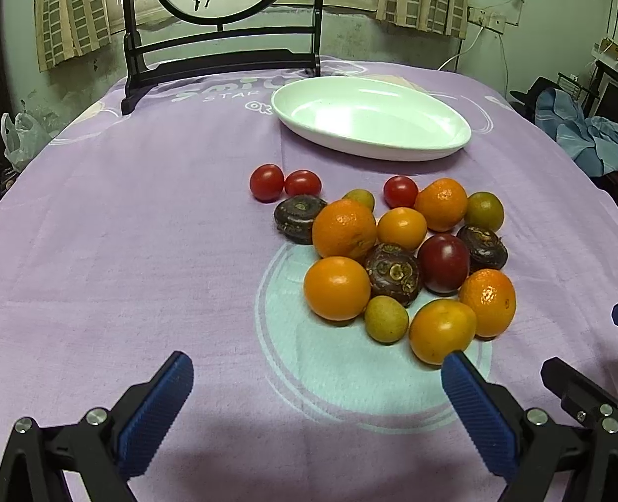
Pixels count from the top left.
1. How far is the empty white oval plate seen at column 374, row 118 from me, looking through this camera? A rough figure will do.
approximately 0.38 meters
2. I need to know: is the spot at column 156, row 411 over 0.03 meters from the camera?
yes
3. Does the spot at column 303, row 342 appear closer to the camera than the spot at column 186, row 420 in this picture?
no
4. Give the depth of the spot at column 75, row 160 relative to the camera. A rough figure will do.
approximately 0.30 meters
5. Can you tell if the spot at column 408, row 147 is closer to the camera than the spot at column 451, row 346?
no
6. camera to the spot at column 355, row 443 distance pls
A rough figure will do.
approximately 0.13 meters
